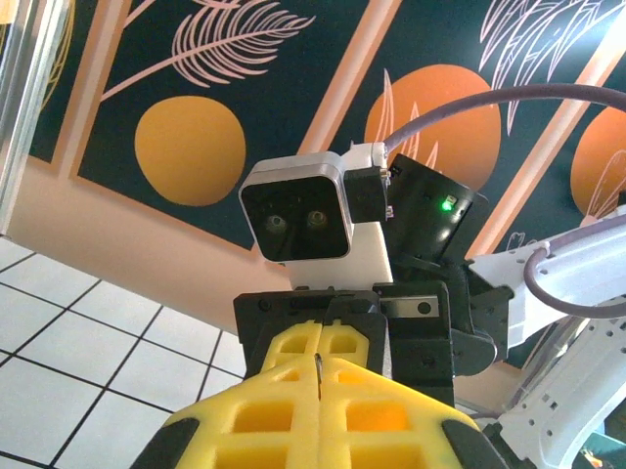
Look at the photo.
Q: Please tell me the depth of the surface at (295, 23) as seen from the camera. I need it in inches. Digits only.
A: 22.5
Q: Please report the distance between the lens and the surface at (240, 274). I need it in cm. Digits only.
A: 68.7
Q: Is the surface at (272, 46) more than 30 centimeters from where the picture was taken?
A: yes
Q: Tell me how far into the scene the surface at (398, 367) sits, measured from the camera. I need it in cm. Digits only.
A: 17.7
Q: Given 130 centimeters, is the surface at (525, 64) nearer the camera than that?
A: yes
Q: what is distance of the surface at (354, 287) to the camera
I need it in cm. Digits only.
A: 19.2
